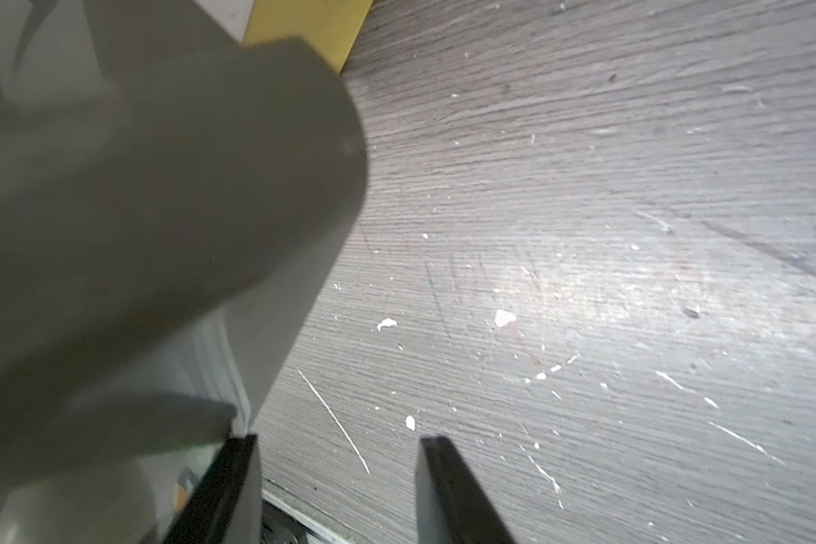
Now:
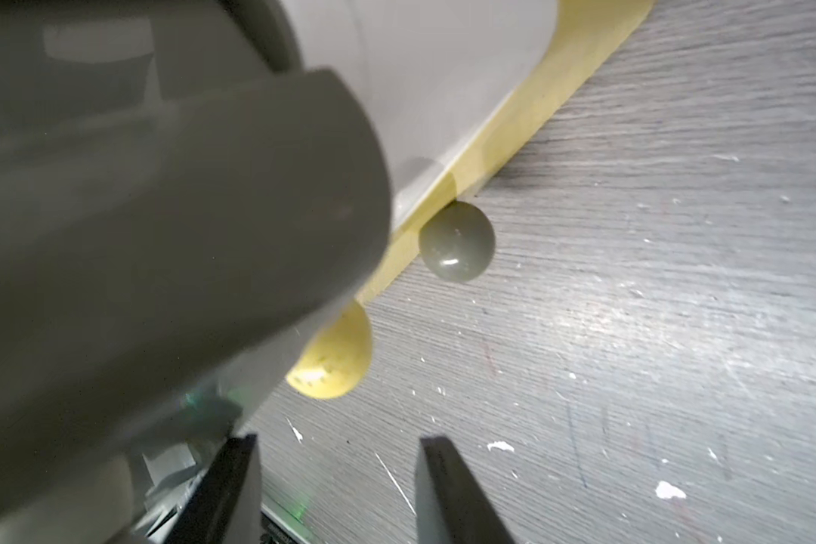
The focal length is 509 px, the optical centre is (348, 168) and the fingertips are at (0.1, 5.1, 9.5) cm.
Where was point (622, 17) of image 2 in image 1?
out of view
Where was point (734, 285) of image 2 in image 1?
[514, 115]
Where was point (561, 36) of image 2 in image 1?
out of view
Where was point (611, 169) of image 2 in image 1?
[422, 40]
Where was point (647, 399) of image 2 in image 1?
[477, 237]
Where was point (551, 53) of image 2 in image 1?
out of view
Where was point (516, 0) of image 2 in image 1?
out of view
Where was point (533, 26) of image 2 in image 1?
out of view
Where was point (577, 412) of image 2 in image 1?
[433, 268]
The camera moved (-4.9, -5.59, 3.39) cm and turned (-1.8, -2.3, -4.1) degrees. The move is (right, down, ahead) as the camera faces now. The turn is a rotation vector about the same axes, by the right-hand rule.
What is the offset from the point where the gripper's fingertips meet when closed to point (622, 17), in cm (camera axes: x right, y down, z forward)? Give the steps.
In image 1: out of view, so can't triangulate
Estimated depth ≈ 13.6 cm
Right of the camera ≈ 7.4 cm
Down from the camera ≈ -3.8 cm
From the fingertips = (right, down, depth) − fingertips = (7.4, -3.8, 13.6) − (0.1, 5.1, 9.5) = (7.3, -8.9, 4.1) cm
Is that point where the fingertips would close? no
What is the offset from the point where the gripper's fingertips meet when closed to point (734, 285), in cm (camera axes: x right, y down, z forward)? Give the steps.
In image 1: (514, 115)
Lens distortion: small
Without the rotation = (514, 115) rotated by (1.8, 2.3, 4.1) degrees = (542, 111)
Disparity in x = 542 − 734 = -192 px
Pixels from centre = 542 − 348 = 194 px
Depth = (focal length × move right − pixels from centre × move ahead) / disparity = (509 × (-4.9) − 194 × 3.39) / (-192) = (-2494.1 − 657.66) / (-192) = -3151.76 / (-192) = 16.4 cm
Right of the camera ≈ 12.5 cm
Down from the camera ≈ 3.5 cm
From the fingertips = (right, down, depth) − fingertips = (12.5, 3.5, 16.4) − (0.1, 5.1, 9.5) = (12.4, -1.6, 6.9) cm
Is that point where the fingertips would close? no
